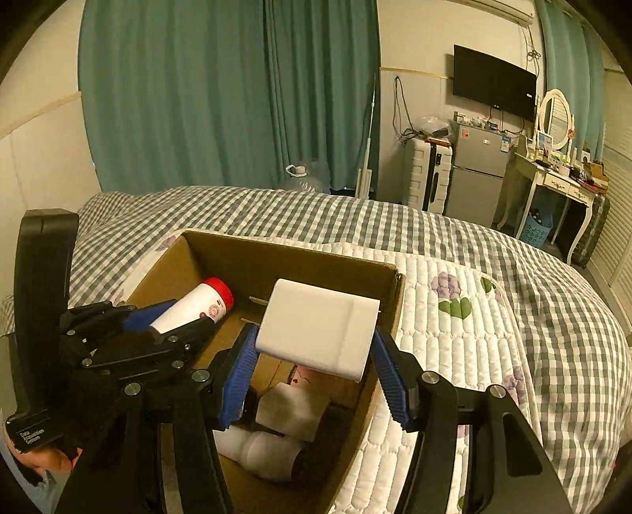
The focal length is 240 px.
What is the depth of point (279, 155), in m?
2.011
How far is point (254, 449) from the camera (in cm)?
14.6
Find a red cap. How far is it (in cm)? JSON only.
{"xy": [222, 290], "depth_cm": 20.0}
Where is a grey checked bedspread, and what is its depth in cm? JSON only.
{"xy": [123, 225], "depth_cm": 36.4}
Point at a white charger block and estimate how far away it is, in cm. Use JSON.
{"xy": [319, 329], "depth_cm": 10.3}
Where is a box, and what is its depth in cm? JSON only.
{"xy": [251, 266], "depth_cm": 22.7}
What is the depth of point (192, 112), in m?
1.011
